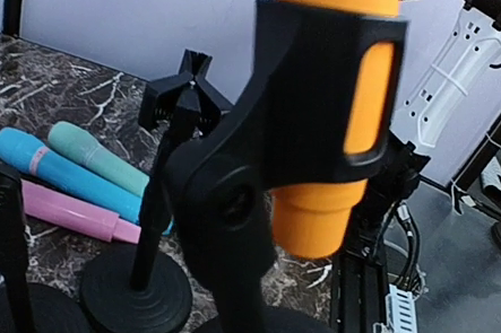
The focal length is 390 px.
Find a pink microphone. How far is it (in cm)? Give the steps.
Location: (69, 212)
Edge pixels: (73, 230), (83, 201)
Apparent size = sqrt((83 - 73)**2 + (230 - 201)**2) = 31 px
Physical size ~ 3.1 cm
Depth = focal length * physical size / apparent size = 390 * 3.1 / 31 = 39.0 cm
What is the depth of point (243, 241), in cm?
10.1
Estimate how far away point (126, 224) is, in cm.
38.6
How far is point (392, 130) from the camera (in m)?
0.456
